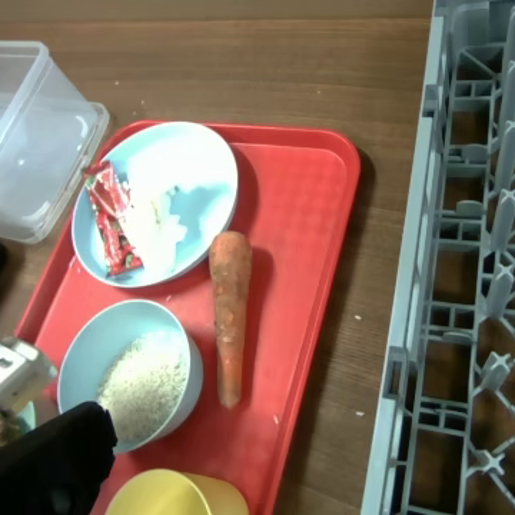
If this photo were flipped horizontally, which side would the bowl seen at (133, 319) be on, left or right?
right
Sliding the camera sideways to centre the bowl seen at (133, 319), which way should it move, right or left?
left
